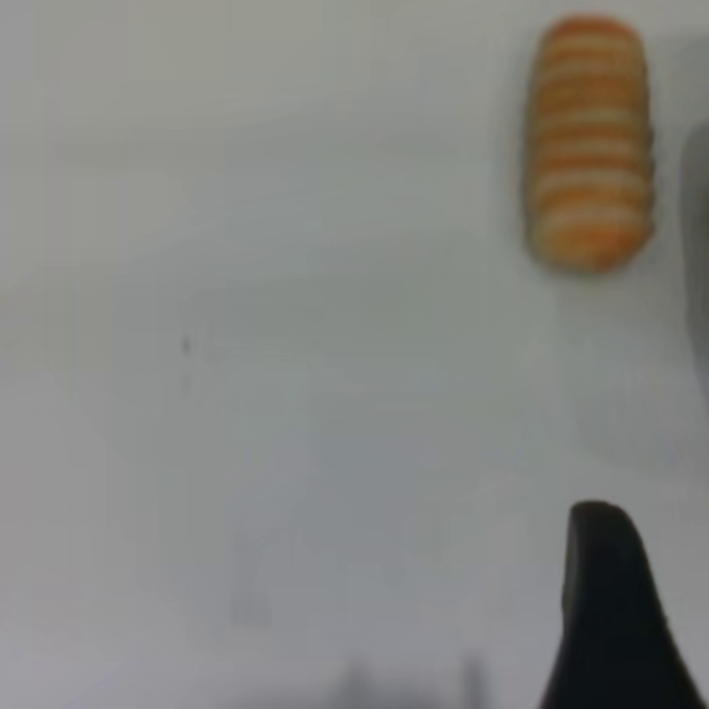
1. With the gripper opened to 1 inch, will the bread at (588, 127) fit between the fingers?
Nope
